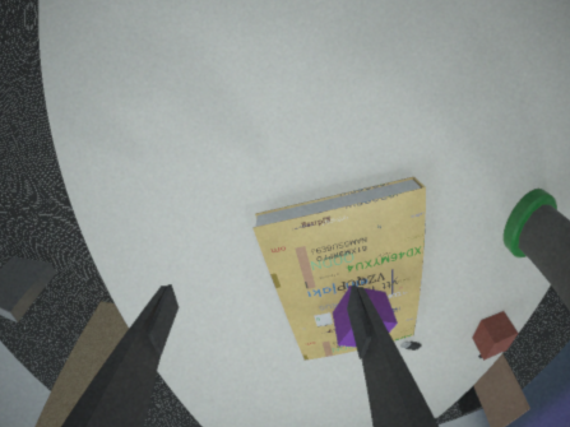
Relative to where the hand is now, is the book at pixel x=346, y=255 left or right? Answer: Right.
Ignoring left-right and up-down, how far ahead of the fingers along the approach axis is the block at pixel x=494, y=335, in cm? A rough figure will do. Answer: 8 cm.
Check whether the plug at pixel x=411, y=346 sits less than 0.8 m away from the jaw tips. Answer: Yes.
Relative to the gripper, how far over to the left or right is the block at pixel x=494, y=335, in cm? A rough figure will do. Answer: Right: 34 cm.
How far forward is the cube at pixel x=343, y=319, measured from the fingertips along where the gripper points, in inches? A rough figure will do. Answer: 3 in.
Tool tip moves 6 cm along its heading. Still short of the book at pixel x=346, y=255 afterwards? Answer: Yes.
